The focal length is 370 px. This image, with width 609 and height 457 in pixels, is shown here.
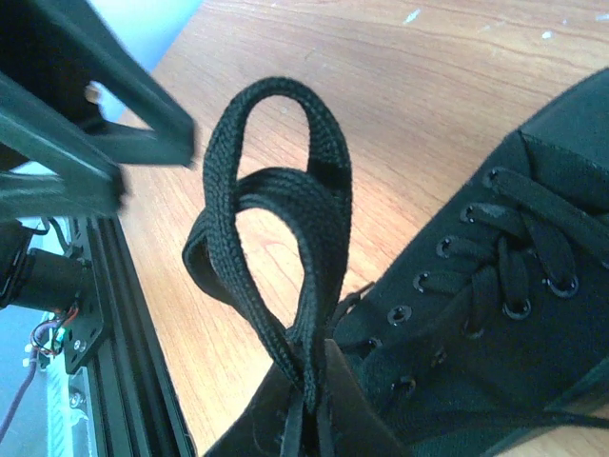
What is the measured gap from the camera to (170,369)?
0.29 m

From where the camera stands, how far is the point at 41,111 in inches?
3.46

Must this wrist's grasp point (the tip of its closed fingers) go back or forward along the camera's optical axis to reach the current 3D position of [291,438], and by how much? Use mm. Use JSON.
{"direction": "back", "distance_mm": 34}

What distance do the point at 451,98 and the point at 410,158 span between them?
44 mm

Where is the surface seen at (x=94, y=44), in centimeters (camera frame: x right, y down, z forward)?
(-6.2, -5.4, 10.9)

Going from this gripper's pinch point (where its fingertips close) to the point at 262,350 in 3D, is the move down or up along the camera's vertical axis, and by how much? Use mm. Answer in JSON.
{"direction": "down", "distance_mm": 45}

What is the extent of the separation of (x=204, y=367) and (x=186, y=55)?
1.426 ft

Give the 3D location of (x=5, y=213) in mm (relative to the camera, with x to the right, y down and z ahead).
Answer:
(-85, -4, 104)

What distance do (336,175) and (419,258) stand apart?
0.10 meters

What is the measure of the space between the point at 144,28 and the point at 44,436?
57.1cm

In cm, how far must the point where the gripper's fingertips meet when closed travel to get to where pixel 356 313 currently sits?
6.2

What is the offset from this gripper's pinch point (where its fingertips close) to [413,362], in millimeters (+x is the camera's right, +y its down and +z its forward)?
(34, 10, 24)

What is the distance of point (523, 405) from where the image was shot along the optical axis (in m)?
0.12

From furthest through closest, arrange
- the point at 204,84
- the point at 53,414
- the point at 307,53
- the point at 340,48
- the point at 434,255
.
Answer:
the point at 204,84
the point at 53,414
the point at 307,53
the point at 340,48
the point at 434,255

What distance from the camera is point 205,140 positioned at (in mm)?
392

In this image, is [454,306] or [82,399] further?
[82,399]

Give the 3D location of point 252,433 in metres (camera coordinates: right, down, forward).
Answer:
(-0.007, 0.029, 0.053)

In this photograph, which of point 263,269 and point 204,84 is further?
point 204,84

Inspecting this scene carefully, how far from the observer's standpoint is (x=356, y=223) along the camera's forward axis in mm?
232

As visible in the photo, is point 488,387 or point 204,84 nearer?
point 488,387

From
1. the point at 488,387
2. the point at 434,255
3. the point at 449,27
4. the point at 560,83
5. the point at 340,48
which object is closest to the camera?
the point at 488,387

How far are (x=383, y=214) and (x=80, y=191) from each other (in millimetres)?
165

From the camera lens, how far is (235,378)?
244 millimetres

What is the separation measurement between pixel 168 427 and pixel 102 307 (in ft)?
0.54

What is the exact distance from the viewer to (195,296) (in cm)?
30.3

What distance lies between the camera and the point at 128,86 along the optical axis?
10.9 cm

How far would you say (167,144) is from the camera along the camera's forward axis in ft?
0.38
